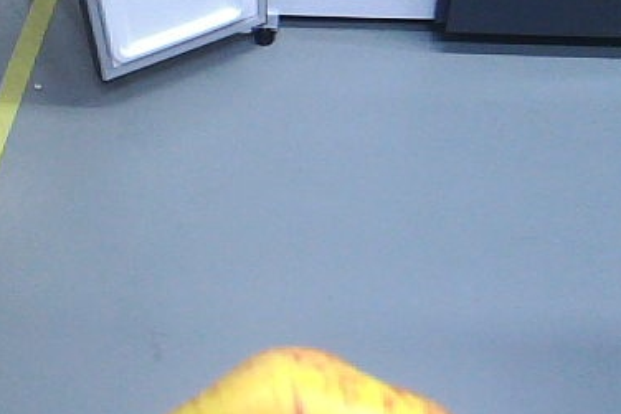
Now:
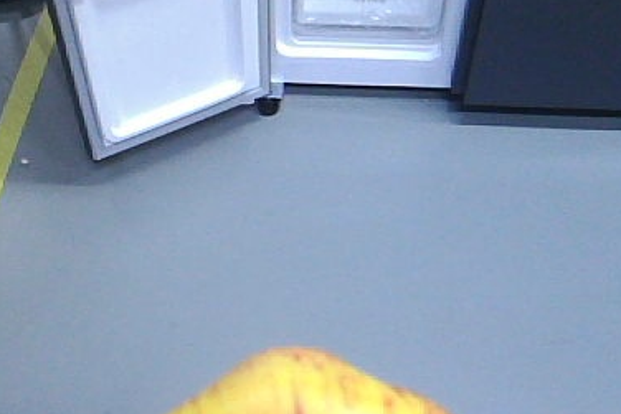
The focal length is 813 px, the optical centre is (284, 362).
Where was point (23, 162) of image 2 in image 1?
[37, 87]
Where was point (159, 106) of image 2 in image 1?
[163, 31]
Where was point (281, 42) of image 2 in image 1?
out of view
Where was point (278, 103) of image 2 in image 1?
[273, 33]
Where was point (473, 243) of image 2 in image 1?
[454, 155]
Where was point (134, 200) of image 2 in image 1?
[141, 120]
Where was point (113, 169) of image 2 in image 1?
[120, 92]
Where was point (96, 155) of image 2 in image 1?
[105, 76]
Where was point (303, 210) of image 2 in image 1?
[297, 127]
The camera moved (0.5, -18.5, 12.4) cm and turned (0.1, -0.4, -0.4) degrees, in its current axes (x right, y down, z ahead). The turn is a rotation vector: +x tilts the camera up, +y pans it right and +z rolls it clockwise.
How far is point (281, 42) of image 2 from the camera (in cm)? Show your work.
In image 1: out of view, so can't triangulate
Estimated depth ≈ 161.4 cm
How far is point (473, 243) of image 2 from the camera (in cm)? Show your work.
In image 1: (454, 155)
Lens distortion: small
Corrected for the turn = (454, 155) rotated by (-0.1, 0.4, 0.4) degrees = (461, 157)
Parallax in y = 157 − 243 = -86 px
Pixels from centre = 157 − 362 = -205 px
Depth = (focal length × move down − pixels from centre × move ahead) / parallax = (813 × (-18.5) − (-205) × 12.4) / (-86) = (-15040.5 − (-2542)) / (-86) = -12498.5 / (-86) = 145.3 cm
